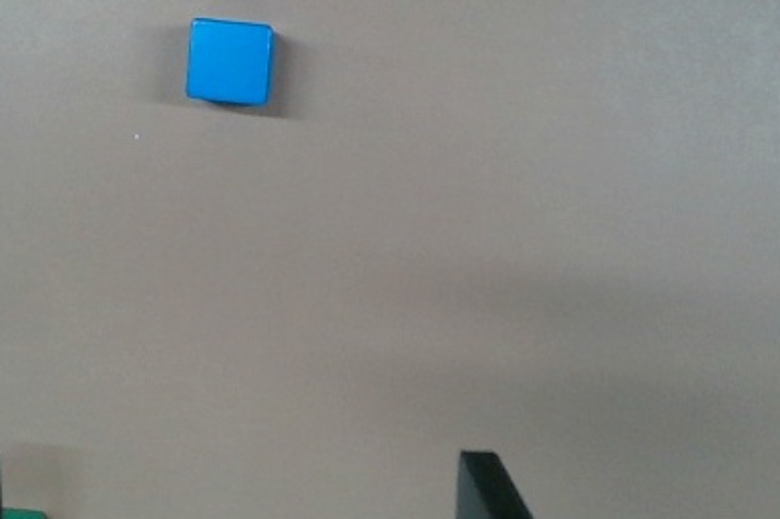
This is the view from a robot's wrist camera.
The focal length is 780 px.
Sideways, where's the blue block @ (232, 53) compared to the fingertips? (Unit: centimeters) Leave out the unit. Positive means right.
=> -2
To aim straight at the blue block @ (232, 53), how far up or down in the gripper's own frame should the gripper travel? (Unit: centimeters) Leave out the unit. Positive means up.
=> 10
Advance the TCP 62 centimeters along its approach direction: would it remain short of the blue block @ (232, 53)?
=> no
